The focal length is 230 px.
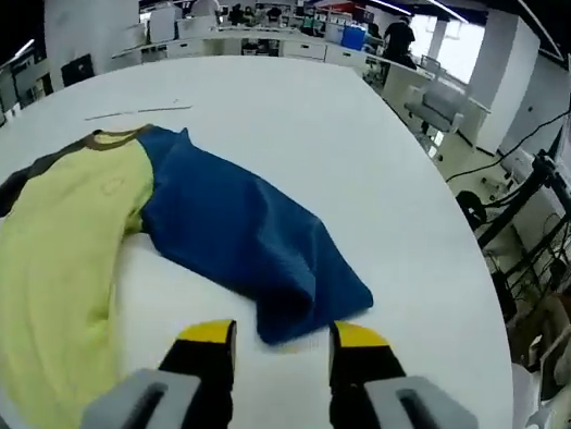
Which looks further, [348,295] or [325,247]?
[325,247]

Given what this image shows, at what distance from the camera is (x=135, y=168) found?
237mm

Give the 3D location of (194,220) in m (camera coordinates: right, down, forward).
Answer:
(-0.084, 0.006, 0.199)

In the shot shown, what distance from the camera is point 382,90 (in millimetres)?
2971

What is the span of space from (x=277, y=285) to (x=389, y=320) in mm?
100

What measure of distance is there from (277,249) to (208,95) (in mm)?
416

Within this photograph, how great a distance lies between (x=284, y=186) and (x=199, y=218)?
98 millimetres

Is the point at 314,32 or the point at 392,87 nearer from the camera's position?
the point at 392,87

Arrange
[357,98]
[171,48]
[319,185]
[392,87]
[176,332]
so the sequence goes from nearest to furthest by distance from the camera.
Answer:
[176,332]
[319,185]
[357,98]
[171,48]
[392,87]

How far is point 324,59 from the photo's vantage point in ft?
5.666

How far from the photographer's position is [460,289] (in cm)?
18.2

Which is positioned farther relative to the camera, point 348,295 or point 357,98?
point 357,98

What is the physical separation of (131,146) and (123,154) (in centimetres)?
1.9

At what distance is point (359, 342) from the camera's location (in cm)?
7.8

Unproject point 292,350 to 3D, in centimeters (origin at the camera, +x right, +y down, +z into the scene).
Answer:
(0.5, 9.4, 14.0)

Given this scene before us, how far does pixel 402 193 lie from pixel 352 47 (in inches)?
88.46

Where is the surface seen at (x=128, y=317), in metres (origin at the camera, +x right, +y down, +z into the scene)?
(-0.120, 0.079, 0.133)

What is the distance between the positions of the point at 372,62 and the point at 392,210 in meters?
4.418

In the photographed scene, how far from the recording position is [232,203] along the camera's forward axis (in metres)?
0.220

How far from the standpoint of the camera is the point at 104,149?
0.260m

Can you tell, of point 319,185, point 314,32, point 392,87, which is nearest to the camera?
point 319,185

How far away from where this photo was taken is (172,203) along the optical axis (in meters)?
0.207

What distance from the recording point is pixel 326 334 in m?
0.149
